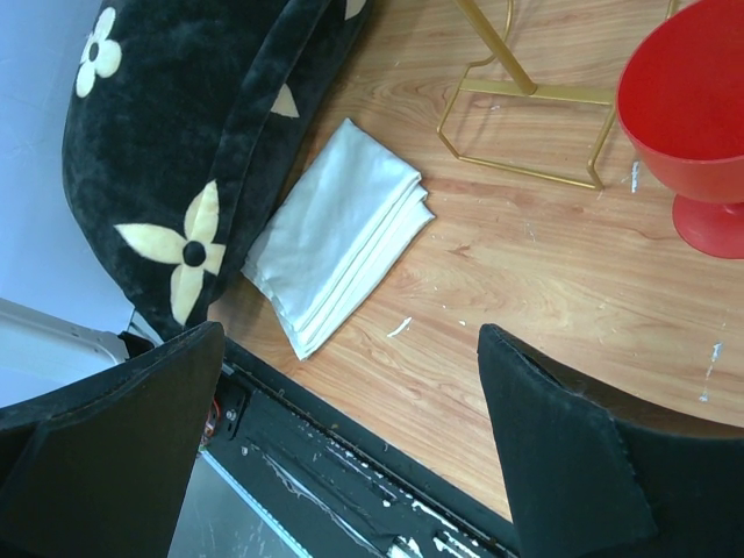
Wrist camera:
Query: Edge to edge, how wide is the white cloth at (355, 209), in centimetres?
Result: Around 23.6 centimetres, I'd say.
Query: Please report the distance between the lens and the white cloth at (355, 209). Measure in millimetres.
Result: Roughly 521 millimetres.
